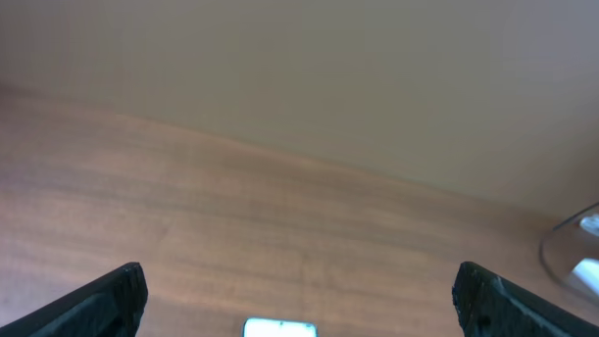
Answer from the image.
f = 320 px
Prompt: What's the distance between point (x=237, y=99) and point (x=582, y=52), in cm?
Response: My estimate is 63.8 cm.

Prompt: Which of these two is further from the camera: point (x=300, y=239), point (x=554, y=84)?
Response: My answer is point (x=554, y=84).

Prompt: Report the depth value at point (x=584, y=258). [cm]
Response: Point (x=584, y=258) sits about 62.0 cm away.

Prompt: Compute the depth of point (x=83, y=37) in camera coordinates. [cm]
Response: It's 53.7 cm away.

